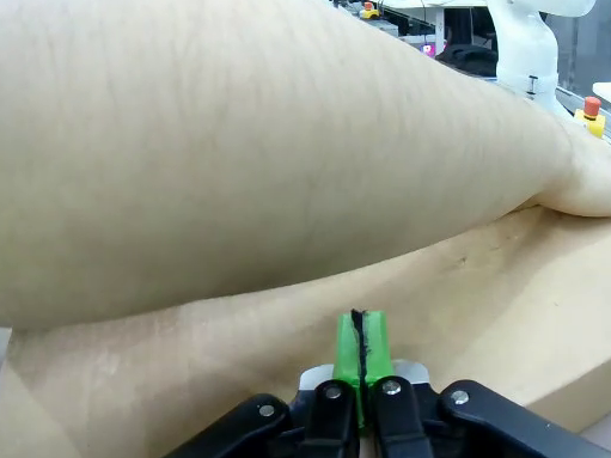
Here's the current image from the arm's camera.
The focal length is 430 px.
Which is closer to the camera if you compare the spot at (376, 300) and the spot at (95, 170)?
The spot at (95, 170).
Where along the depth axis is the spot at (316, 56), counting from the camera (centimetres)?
9.4 cm.
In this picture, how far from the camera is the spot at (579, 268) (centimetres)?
18.4 cm.
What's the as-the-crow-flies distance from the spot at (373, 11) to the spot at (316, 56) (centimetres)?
224.5 cm.
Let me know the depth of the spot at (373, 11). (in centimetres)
202.7 cm.
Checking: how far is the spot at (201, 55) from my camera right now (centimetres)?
8.0 cm.
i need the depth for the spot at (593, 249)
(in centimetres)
19.2 cm.
